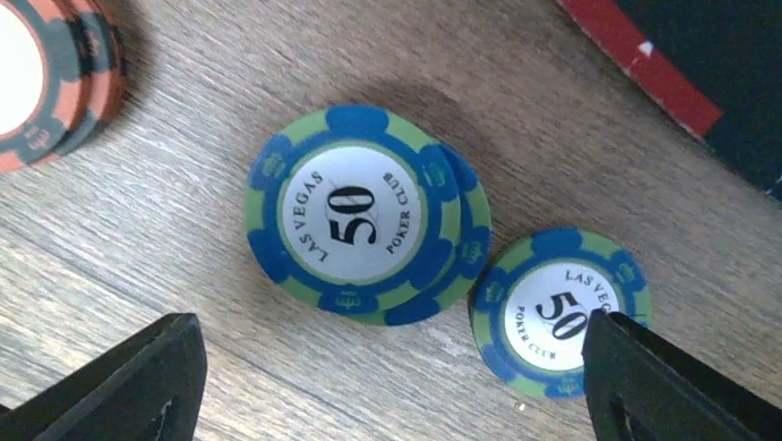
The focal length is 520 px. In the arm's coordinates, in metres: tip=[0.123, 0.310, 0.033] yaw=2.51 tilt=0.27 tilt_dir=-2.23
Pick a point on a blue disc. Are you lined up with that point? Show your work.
Blue disc: at (354, 205)
Going straight down, the gripper lands at: (393, 327)
Gap right in the picture ~ -0.007 m
Gap up in the picture ~ 0.026 m
Picture right, in the arm's axes = (cos(yaw), sin(yaw)) = (cos(2.51), sin(2.51)) = (-0.807, 0.590)
Picture up, in the arm's axes = (-sin(yaw), cos(yaw)) = (-0.590, -0.807)
Move = gap right * picture right + gap up * picture up = -0.007 * (-0.807, 0.590) + 0.026 * (-0.590, -0.807) = (-0.010, -0.025) m
Target = tip + move = (0.123, 0.310) + (-0.010, -0.025) = (0.113, 0.285) m
Distance to move = sqrt((-0.010)**2 + (-0.025)**2) = 0.027 m
Lined up (within 0.02 m)? 0.027 >= 0.02, so no
